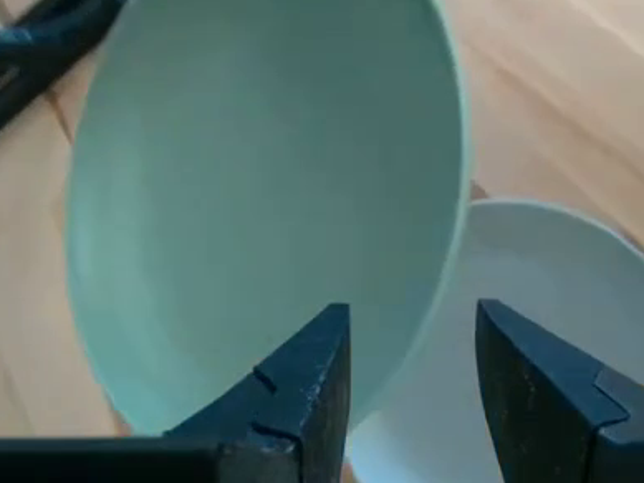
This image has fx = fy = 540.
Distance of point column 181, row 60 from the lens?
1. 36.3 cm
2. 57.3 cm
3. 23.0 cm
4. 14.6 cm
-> 3
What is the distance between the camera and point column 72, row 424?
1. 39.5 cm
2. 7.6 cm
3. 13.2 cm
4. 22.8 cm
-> 1
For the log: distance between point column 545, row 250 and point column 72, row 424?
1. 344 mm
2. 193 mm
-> 1
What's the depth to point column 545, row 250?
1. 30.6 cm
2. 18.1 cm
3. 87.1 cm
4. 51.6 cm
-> 1
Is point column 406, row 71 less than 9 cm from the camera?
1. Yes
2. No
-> 2
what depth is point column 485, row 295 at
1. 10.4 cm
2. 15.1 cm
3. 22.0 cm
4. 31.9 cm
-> 4
